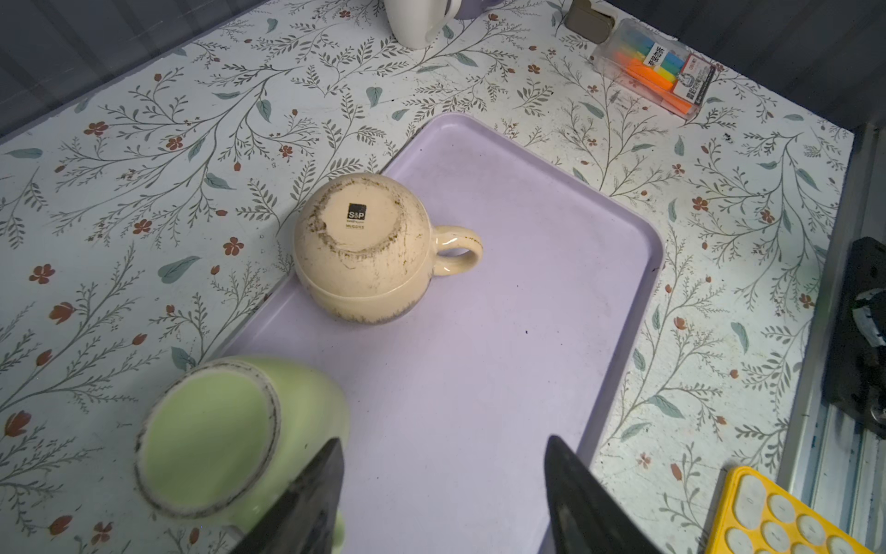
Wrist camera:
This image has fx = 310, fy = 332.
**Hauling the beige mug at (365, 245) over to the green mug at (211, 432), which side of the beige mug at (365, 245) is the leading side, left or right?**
left

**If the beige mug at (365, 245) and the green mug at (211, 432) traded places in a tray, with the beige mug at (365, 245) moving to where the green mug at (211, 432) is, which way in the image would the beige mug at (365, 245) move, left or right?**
left

